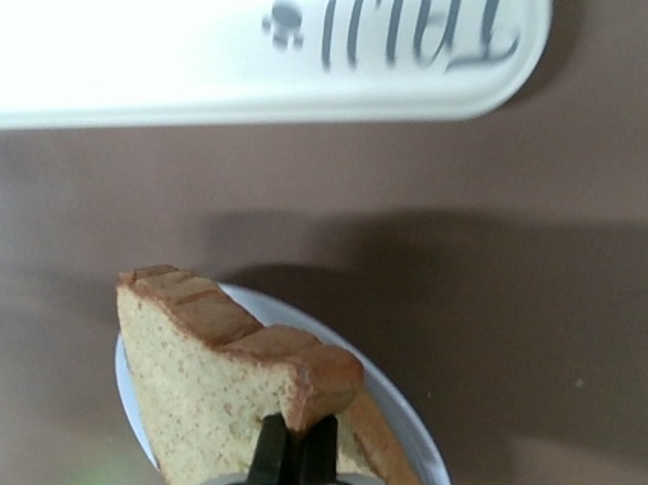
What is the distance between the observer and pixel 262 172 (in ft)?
0.937

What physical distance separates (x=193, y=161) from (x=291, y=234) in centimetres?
6.4

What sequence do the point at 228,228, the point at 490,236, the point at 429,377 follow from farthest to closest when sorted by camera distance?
the point at 228,228, the point at 429,377, the point at 490,236

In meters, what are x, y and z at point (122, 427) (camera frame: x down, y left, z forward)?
(0.143, 0.155, 0.457)

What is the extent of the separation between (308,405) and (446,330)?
0.451ft

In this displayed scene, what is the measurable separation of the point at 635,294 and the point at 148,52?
24.2 centimetres

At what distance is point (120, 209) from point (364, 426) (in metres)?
0.203

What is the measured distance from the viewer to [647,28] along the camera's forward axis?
18.5cm

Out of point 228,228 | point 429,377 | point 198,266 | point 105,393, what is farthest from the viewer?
point 105,393

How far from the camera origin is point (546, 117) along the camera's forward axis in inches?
8.34

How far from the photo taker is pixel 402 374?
11.80 inches

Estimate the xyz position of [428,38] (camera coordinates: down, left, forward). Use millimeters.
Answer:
(-76, -39, 217)

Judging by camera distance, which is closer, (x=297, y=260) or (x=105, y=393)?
(x=297, y=260)

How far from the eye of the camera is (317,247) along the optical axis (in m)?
0.290

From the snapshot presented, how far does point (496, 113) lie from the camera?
0.721ft

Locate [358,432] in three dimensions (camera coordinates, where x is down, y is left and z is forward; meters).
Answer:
(0.070, -0.013, 0.217)

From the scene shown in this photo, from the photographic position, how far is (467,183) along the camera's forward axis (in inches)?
9.36

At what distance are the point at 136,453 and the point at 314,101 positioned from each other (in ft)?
1.120

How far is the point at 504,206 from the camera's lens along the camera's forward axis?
0.234 m

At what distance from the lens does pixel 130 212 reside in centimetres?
34.3

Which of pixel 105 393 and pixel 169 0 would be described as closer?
pixel 169 0

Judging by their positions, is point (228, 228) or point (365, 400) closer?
point (365, 400)

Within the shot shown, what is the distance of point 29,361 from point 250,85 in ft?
1.111
